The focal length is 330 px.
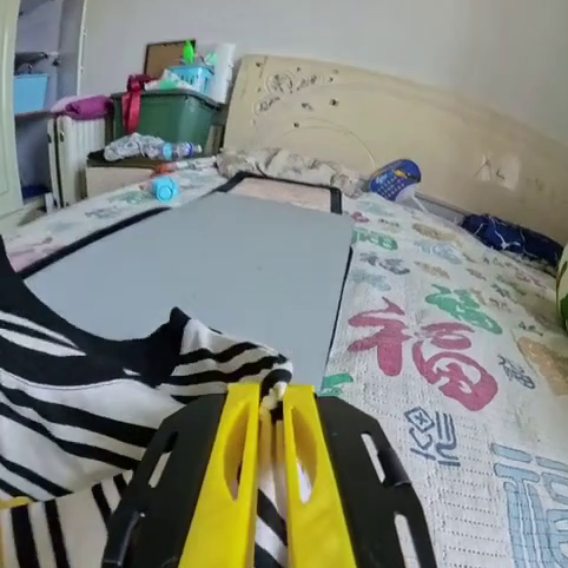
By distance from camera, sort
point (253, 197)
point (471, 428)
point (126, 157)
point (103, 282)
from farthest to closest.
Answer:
point (126, 157)
point (253, 197)
point (103, 282)
point (471, 428)

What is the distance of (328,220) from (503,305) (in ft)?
2.260

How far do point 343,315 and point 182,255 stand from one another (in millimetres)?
394

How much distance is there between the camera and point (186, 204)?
123.3cm

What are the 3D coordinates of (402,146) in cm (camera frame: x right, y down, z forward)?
(82.6, -101.9, 230.5)

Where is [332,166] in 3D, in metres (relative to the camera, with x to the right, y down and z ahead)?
(0.314, -0.776, 2.183)

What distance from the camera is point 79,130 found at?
2.271m

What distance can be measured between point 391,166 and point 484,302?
1.682 meters

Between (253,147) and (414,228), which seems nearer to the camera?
(414,228)

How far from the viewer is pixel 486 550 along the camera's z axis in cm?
24.6

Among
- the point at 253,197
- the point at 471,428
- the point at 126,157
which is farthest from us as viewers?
the point at 126,157

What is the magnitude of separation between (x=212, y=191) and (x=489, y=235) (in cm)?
157.3

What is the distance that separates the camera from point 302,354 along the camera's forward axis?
0.493 m

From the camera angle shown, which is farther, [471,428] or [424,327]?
[424,327]

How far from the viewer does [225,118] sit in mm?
2544

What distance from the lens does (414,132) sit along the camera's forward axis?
2250mm

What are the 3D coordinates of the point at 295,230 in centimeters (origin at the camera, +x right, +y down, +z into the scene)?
(3.6, -17.3, 109.0)

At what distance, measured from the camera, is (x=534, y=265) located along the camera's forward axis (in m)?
1.767

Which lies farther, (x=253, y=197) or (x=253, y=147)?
(x=253, y=147)

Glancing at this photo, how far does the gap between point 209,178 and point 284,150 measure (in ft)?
2.161

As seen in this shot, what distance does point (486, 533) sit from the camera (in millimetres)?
266

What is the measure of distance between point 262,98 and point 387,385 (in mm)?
2520

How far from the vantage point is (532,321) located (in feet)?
2.990
